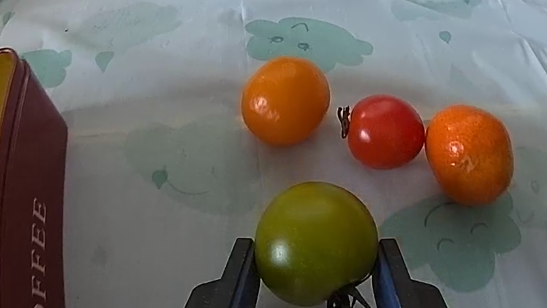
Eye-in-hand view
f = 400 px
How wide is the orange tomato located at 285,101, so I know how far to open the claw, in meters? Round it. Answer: Probably around 0.03 m.
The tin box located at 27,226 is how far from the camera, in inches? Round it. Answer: Looks like 4 in.
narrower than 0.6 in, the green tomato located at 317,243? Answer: No
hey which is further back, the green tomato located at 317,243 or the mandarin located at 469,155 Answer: The more distant is the mandarin.
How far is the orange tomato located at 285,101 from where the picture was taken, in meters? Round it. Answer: Depth: 0.15 m.
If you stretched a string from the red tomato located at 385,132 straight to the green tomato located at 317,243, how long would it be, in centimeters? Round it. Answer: Roughly 6 cm in a straight line.
